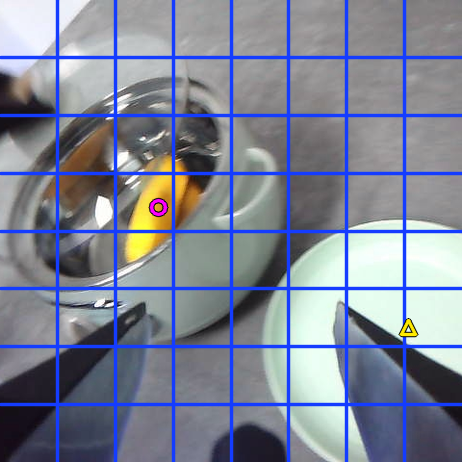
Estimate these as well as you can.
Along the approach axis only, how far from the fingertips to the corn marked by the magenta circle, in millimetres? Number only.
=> 286
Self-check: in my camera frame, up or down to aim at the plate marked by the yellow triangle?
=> down
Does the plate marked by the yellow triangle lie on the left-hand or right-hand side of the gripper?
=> right
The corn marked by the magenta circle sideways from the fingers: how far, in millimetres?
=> left: 81
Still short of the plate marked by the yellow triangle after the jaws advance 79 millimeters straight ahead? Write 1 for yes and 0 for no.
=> 1
